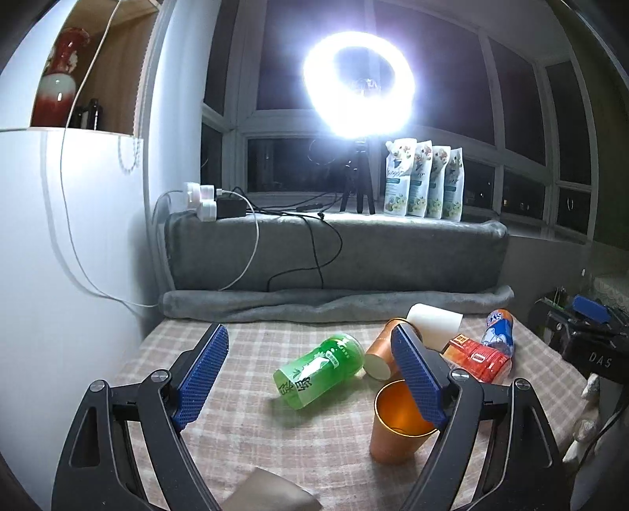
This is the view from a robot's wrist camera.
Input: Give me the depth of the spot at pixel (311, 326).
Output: 18.3 inches
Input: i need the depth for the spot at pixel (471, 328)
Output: 16.9 inches
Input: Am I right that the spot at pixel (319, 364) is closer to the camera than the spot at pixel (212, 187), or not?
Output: Yep
